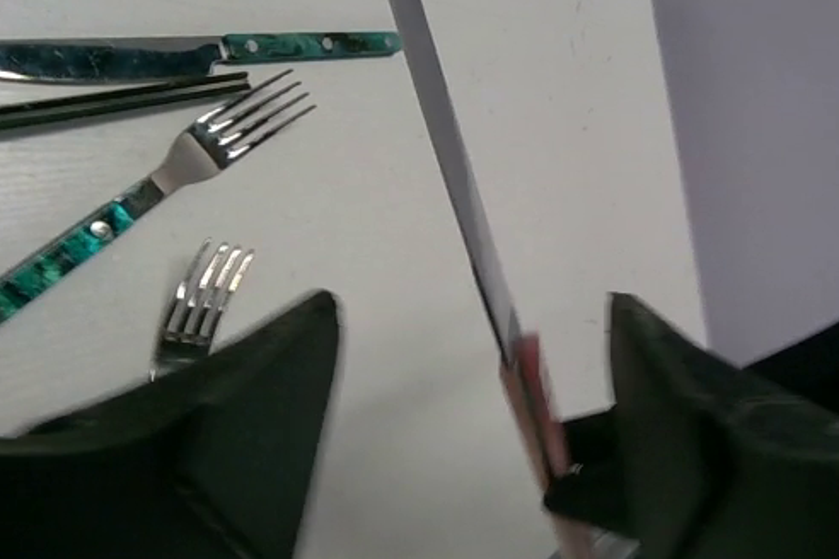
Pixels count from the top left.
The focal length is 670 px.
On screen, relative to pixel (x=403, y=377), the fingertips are higher.
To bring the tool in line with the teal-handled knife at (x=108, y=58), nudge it left.
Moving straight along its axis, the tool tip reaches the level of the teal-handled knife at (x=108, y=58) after 13.9 cm.
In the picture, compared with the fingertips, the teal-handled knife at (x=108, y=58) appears higher.
